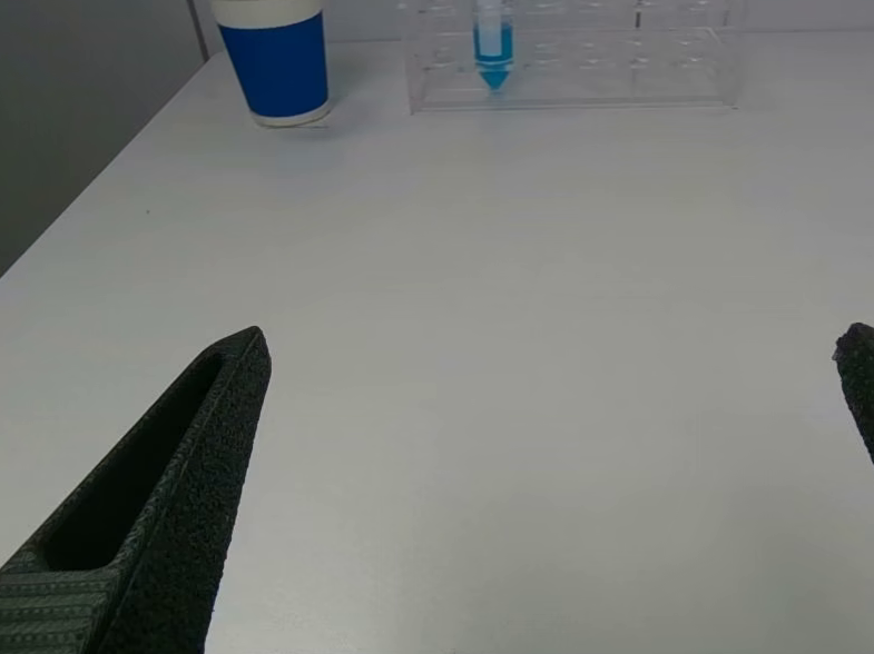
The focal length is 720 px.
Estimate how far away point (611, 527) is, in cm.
25.6
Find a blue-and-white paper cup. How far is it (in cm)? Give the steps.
Location: (278, 57)
Opposite edges: (227, 51), (324, 44)
Span in pixels = sqrt((324 - 227)^2 + (51 - 44)^2) = 97 px
Actual span ≈ 6.7 cm
Distance = focal length * actual span / span in pixels = 720 * 6.7 / 97 = 49.7 cm
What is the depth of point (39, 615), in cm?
6.8
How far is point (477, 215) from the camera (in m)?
0.426
